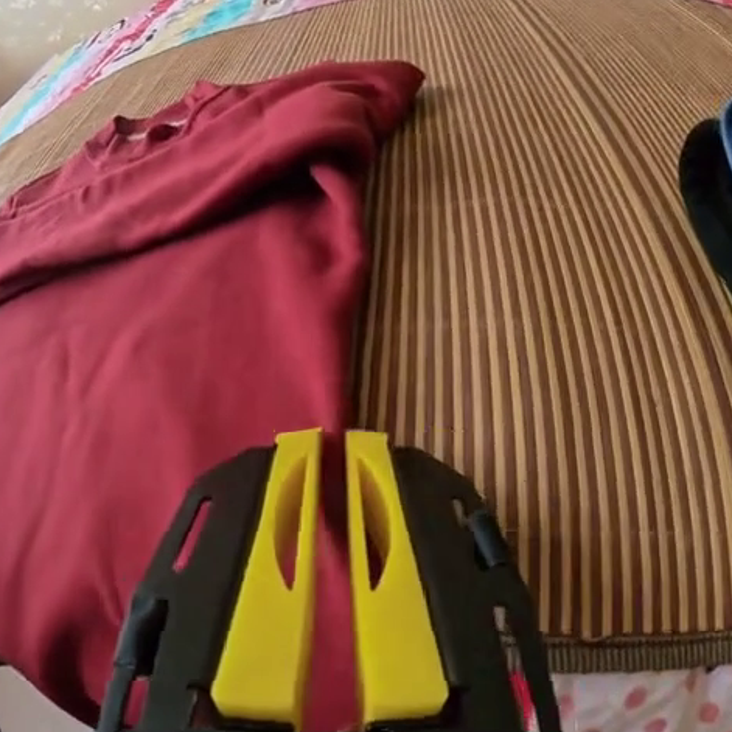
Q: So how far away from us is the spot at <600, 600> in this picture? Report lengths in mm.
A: 138 mm.
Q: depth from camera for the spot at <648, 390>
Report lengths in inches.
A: 7.2 in.
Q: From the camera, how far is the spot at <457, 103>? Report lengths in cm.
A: 33.9 cm.
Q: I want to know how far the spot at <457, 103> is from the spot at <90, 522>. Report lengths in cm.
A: 40.5 cm.
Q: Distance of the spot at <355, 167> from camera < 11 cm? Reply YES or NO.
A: NO.
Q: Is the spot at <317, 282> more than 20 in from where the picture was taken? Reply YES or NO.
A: NO.
